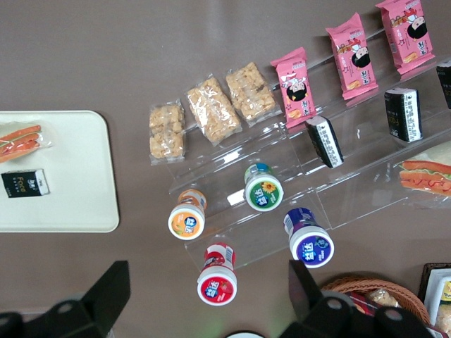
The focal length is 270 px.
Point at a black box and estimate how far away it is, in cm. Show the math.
Pixel: (29, 183)
Edges: (24, 171), (26, 196)
Apparent span = sqrt((26 - 24)**2 + (196 - 171)**2) = 25 px
Actual span ~ 5.3 cm
Distance = focal length * actual span / apparent span = 270 * 5.3 / 25 = 57.2 cm
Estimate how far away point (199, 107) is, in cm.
50.0
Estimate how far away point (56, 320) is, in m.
0.090
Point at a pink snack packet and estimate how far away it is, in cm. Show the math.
Pixel: (349, 48)
Edges: (343, 23), (361, 93)
Apparent span = sqrt((361 - 343)**2 + (93 - 23)**2) = 72 px
Actual span ~ 11.8 cm
Distance = focal length * actual span / apparent span = 270 * 11.8 / 72 = 44.2 cm
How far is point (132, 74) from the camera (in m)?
0.513
